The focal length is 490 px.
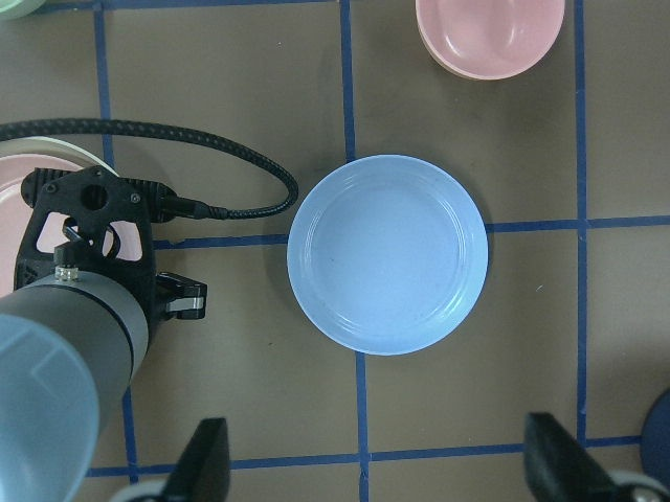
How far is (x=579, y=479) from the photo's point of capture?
113mm

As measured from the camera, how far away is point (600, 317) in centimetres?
51.8

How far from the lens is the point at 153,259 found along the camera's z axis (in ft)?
0.995

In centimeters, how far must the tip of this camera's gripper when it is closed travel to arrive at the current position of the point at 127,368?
13.6

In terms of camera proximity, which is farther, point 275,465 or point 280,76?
point 275,465

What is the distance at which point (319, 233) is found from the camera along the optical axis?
493mm

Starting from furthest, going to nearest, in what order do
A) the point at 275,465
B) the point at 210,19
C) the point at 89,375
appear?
the point at 275,465, the point at 210,19, the point at 89,375

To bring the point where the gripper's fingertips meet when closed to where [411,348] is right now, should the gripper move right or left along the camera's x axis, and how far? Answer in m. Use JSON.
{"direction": "right", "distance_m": 0.064}

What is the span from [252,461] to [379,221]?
28.9 cm

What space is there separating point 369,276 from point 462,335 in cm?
11.8

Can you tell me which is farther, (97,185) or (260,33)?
(260,33)

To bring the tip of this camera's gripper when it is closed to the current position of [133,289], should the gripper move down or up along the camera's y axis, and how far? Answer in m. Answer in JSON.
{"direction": "up", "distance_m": 0.035}

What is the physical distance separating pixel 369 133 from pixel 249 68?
135 mm

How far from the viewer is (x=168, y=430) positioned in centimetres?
51.4

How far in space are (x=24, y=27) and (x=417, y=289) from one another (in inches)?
18.51

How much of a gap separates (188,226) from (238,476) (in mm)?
272

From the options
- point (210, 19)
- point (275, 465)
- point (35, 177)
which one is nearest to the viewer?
point (35, 177)

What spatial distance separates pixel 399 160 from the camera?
0.479 m

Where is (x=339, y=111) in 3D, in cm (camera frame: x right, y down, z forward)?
(0.3, -14.1, 49.2)

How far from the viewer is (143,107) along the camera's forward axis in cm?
48.6

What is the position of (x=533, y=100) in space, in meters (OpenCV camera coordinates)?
(0.200, -0.153, 0.496)

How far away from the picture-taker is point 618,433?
20.83 inches

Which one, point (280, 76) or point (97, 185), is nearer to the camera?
point (97, 185)

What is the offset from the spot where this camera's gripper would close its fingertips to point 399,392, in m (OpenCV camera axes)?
(0.054, 0.093, 0.358)

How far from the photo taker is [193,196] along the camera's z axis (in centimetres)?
49.5

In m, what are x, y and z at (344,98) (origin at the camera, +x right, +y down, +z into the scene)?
(0.008, -0.154, 0.491)

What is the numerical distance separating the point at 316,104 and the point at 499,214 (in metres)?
0.220
